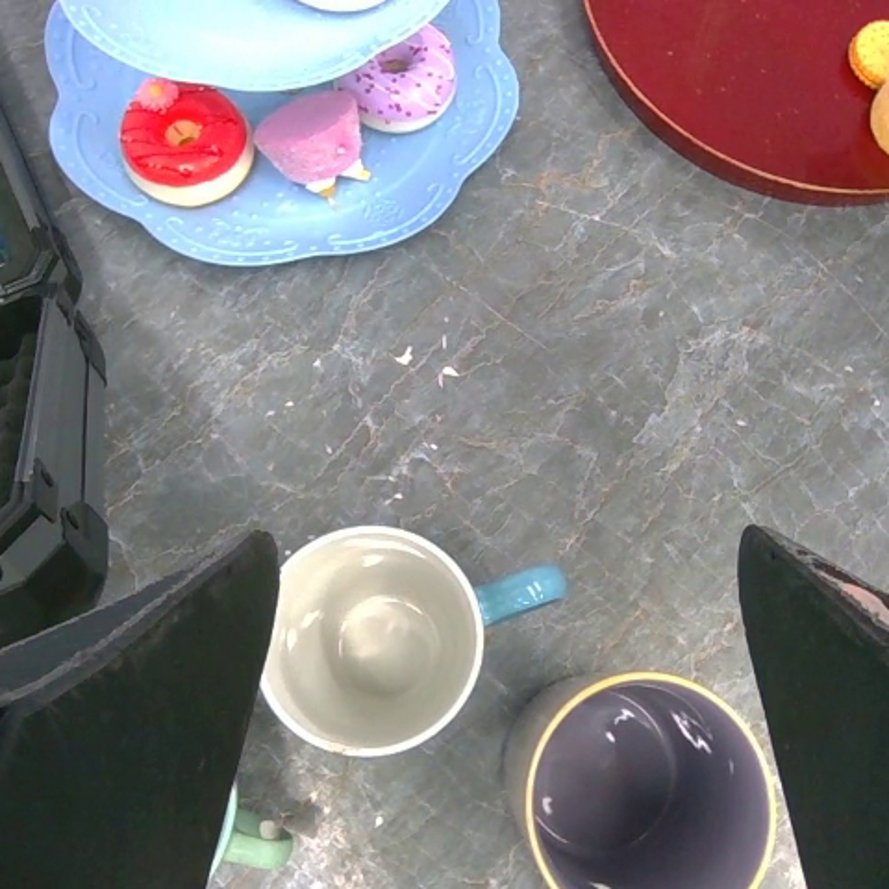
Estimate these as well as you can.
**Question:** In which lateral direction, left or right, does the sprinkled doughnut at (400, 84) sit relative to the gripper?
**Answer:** Left.

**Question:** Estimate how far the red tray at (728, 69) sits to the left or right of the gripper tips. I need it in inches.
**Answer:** 5 in right.

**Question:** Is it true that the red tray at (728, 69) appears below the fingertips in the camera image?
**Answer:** No.

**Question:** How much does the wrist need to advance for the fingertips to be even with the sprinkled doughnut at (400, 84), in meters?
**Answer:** About 0.35 m.

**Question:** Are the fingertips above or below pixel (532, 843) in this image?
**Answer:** Above.

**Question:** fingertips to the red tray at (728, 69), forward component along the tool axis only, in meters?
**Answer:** About 0.41 m.

